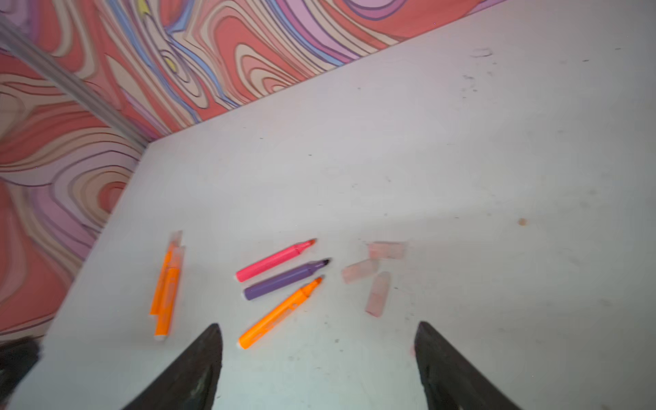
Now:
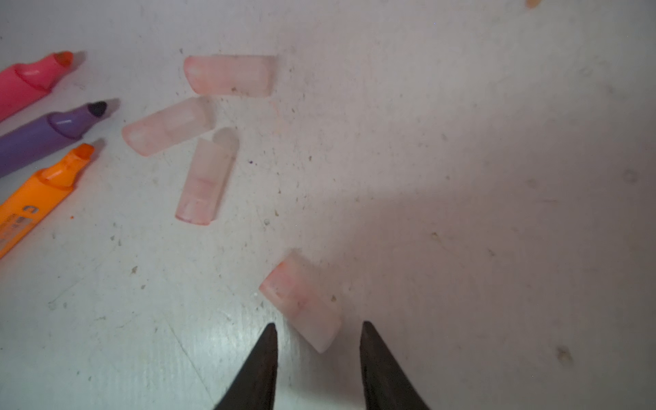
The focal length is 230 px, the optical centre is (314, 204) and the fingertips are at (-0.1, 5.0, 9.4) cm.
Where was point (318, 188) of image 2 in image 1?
[432, 302]
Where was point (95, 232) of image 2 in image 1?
[316, 319]
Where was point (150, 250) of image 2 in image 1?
[345, 330]
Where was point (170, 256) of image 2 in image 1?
[356, 333]
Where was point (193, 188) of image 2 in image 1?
[373, 297]
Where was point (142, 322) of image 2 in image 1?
[341, 371]
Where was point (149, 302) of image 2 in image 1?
[344, 360]
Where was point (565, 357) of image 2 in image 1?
out of view
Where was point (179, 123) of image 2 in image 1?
[365, 270]
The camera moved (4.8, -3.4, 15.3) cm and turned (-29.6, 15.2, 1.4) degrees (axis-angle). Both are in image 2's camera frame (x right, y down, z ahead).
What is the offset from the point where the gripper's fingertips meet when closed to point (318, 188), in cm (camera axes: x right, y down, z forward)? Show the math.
Match in image 1: (432, 302)
Lens distortion: small
With the camera's turn undone = (432, 302) rotated by (29.6, -15.2, -1.4) degrees = (357, 173)
Parallax in x = 357 - 318 = 39 px
Pixels from centre = 357 - 314 = 43 px
Depth = (focal length · move right - pixels from centre · move ahead) / parallax = (230 · 4.8 - 43 · 15.3) / 39 = (1104 - 657.9) / 39 = 446.1 / 39 = 11.4 cm
Right of the camera = (x - centre x) · depth / focal length = (318 - 314) · 11.4 / 230 = 0.2 cm
Down from the camera = (y - centre y) · depth / focal length = (188 - 204) · 11.4 / 230 = -0.8 cm
From the fingertips = (right, down, depth) - fingertips = (0.2, -0.8, 11.4) - (-0.1, 5.0, 9.4) = (0.3, -5.8, 2.0) cm
Between the fingers? no
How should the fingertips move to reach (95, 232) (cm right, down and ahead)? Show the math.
Match in image 1: (316, 319)
Lens distortion: small
With the camera's turn undone = (316, 319) rotated by (29.6, -15.2, -1.4) degrees = (257, 193)
Parallax in x = 257 - 95 = 162 px
Pixels from centre = 257 - 314 = -57 px
Depth = (focal length · move right - pixels from centre · move ahead) / parallax = (230 · 4.8 - (-57) · 15.3) / 162 = (1104 - (-872.1)) / 162 = 1976.1 / 162 = 12.2 cm
Right of the camera = (x - centre x) · depth / focal length = (95 - 314) · 12.2 / 230 = -11.6 cm
Down from the camera = (y - centre y) · depth / focal length = (232 - 204) · 12.2 / 230 = 1.5 cm
From the fingertips = (right, down, depth) - fingertips = (-11.6, 1.5, 12.2) - (-0.1, 5.0, 9.4) = (-11.5, -3.5, 2.8) cm
Between the fingers? no
